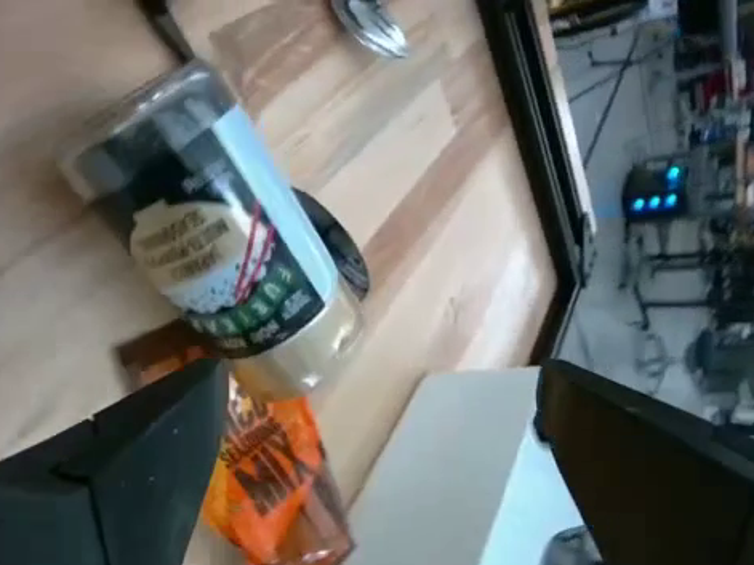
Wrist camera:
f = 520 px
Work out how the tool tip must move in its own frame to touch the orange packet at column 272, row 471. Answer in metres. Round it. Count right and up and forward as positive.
(-0.04, -0.09, 0.08)
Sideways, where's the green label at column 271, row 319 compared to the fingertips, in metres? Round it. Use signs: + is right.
-0.03
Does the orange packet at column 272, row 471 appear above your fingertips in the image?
no
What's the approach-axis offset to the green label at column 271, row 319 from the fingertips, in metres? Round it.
0.07
